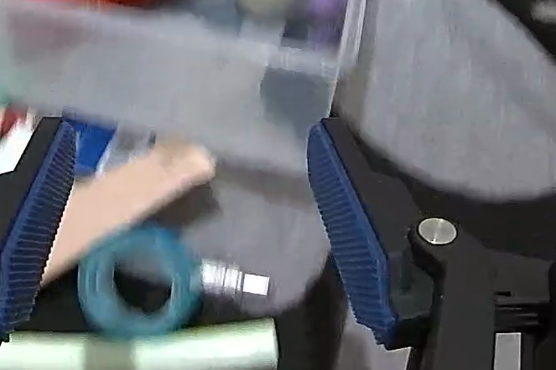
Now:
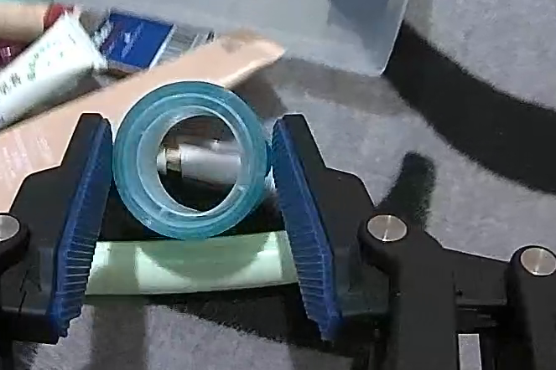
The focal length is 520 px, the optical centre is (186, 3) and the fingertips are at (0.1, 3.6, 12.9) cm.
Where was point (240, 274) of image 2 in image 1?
[194, 365]
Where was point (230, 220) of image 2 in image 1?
[174, 320]
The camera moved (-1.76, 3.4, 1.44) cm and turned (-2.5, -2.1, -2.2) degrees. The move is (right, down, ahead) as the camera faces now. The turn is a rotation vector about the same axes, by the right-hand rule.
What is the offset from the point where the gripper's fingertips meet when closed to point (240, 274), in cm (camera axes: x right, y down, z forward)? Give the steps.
Match in image 1: (194, 365)
Lens distortion: too large to triangulate
Depth by eye: about 12.4 cm
Right of the camera: about 1.4 cm
Down from the camera: about 7.2 cm
Offset = (right, down, depth) - fingertips = (1.4, 7.2, 12.4) - (0.1, 3.6, 12.9) = (1.3, 3.6, -0.5) cm
Between the fingers? no
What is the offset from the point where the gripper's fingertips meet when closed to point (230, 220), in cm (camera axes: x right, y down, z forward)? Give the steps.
Match in image 1: (174, 320)
Lens distortion: too large to triangulate
Depth by eye: about 11.6 cm
Right of the camera: about 1.0 cm
Down from the camera: about 5.2 cm
Offset = (right, down, depth) - fingertips = (1.0, 5.2, 11.6) - (0.1, 3.6, 12.9) = (0.9, 1.6, -1.3) cm
Between the fingers? maybe
